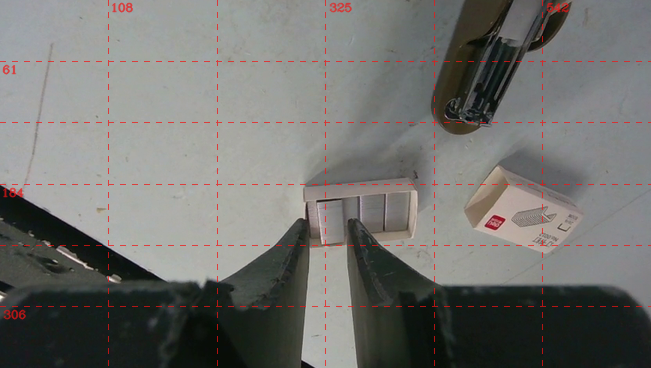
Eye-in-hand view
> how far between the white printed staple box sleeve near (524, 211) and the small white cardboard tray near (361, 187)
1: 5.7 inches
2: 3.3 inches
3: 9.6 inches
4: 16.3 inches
2
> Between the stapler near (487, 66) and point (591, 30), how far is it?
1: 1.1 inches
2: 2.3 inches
2
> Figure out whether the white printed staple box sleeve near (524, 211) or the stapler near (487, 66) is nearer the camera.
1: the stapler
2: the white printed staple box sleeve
1
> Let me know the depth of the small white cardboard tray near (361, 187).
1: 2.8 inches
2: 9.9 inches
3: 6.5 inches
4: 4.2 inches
3
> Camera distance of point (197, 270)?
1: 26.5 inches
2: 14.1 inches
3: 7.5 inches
3
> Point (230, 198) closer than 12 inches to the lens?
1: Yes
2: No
1
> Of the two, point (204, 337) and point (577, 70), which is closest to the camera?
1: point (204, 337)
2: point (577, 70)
1
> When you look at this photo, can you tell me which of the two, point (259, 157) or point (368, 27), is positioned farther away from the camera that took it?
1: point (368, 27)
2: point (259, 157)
2
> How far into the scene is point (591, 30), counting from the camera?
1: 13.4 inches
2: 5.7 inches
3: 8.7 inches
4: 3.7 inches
2
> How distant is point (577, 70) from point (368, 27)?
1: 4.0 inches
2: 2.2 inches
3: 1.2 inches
1
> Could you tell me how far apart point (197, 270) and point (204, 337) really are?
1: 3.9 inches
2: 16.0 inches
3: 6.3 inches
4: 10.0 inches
3
